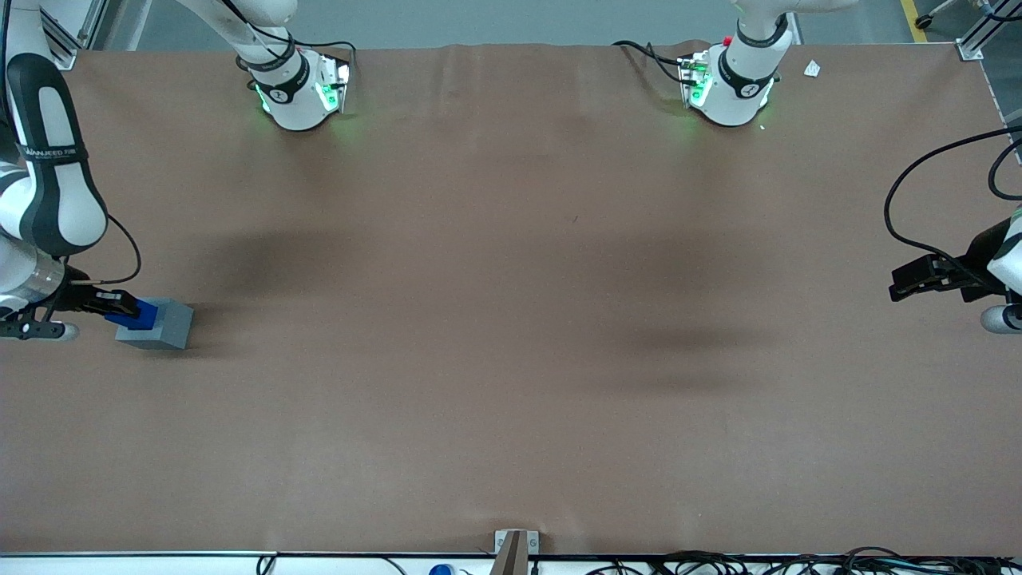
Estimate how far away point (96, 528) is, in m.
0.979
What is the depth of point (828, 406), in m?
1.041
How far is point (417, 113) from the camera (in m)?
1.308
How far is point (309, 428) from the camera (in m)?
1.045
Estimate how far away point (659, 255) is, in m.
1.159
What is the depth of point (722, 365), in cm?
107.1
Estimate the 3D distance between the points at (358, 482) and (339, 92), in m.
0.934
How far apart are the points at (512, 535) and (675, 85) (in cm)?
110.3
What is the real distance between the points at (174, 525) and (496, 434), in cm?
62.0
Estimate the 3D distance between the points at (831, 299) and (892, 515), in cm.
42.2
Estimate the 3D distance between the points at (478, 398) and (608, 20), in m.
2.089
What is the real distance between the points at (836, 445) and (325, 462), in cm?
98.7
